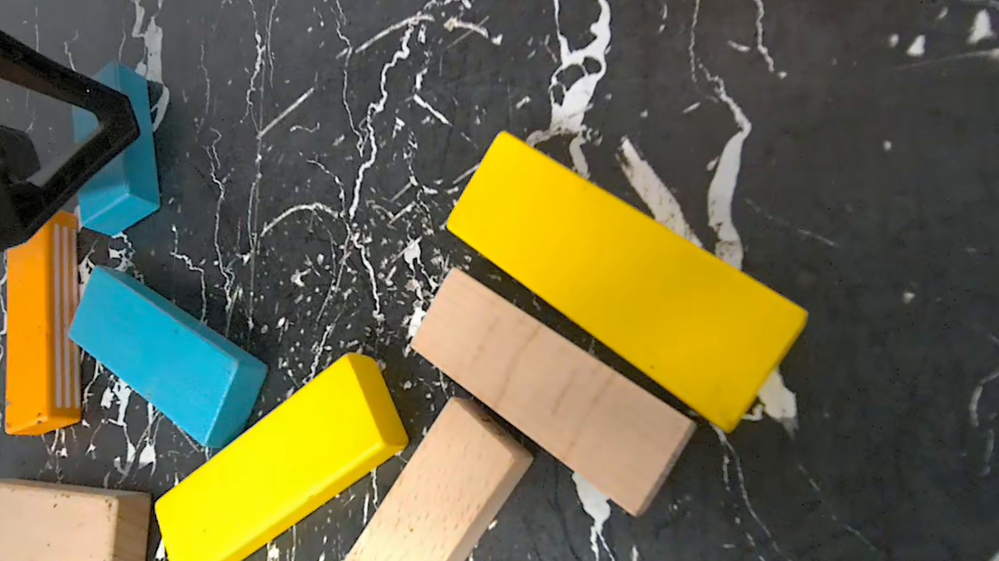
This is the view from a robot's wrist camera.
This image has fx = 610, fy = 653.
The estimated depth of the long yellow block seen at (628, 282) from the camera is 5.8 inches.
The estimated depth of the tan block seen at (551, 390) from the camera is 6.0 inches.
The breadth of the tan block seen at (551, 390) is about 1.0 inches.
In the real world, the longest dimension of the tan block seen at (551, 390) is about 3.0 inches.
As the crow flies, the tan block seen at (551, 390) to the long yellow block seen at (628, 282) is 1.2 inches.
